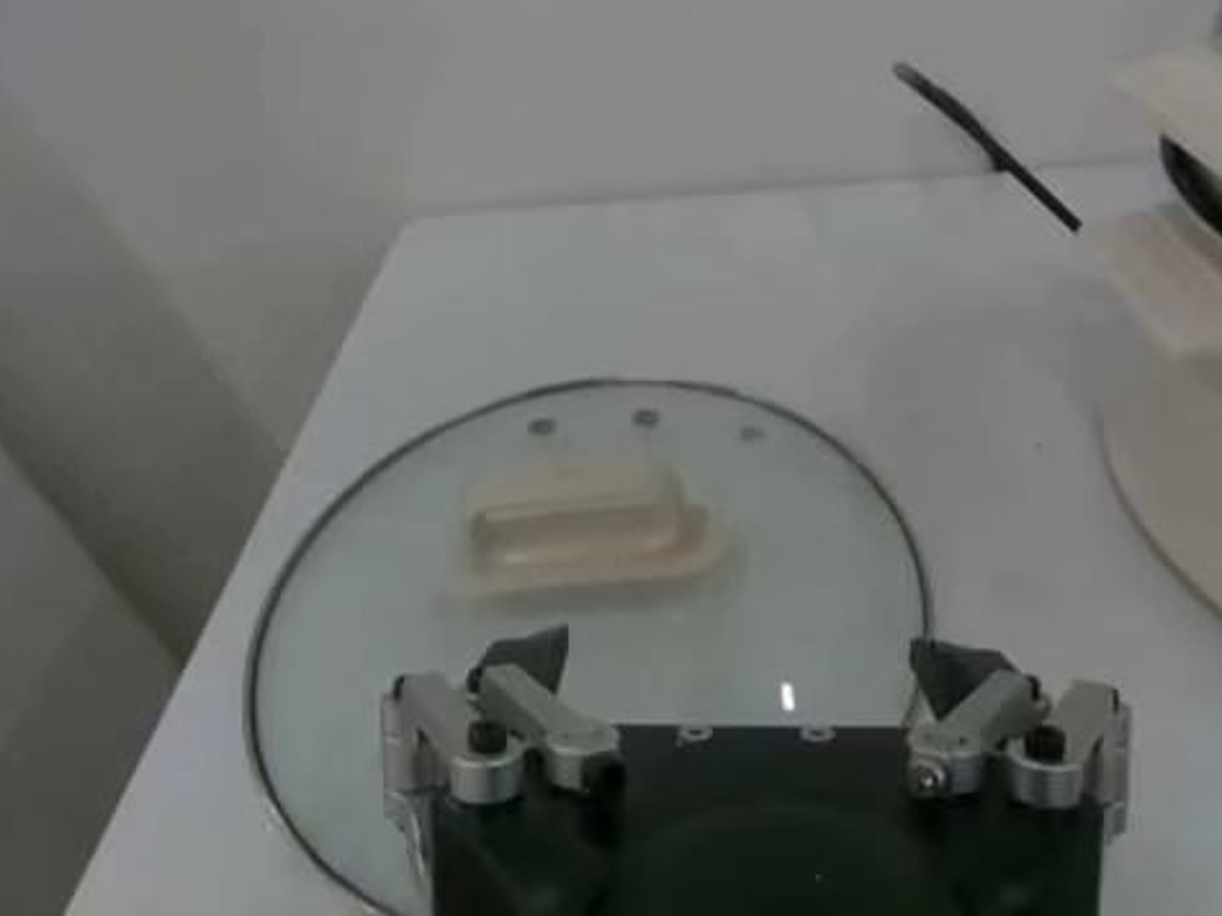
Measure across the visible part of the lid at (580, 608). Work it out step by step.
Actual size ≈ 28.6 cm
Edges: (247, 741), (880, 490)
Apparent size = sqrt((880 - 247)^2 + (741 - 490)^2) = 681 px
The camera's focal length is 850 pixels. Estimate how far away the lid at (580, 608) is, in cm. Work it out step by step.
Distance = focal length * actual size / apparent size = 850 * 28.6 / 681 = 35.7 cm
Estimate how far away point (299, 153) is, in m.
0.603
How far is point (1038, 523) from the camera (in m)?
0.386
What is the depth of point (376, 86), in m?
0.578
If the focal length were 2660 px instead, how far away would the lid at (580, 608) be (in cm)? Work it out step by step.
Distance = focal length * actual size / apparent size = 2660 * 28.6 / 681 = 111.7 cm
